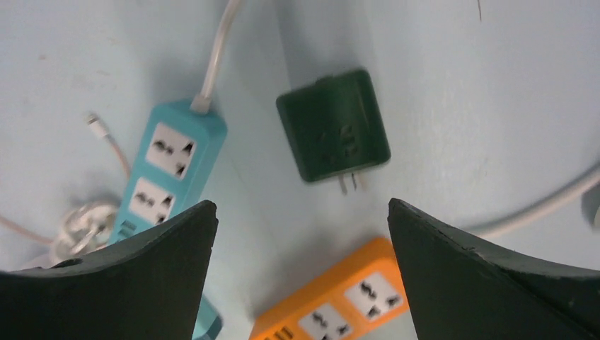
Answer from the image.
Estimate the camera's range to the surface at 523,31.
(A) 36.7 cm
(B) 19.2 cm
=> (B) 19.2 cm
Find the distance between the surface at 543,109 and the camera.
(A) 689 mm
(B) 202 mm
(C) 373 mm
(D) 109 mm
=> (B) 202 mm
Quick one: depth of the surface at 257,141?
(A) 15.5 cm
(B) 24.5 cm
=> (B) 24.5 cm
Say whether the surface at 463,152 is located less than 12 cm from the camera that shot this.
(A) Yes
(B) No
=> (B) No
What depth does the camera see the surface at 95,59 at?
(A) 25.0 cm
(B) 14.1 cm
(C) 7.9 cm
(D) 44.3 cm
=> (A) 25.0 cm
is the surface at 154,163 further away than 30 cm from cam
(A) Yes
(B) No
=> (B) No
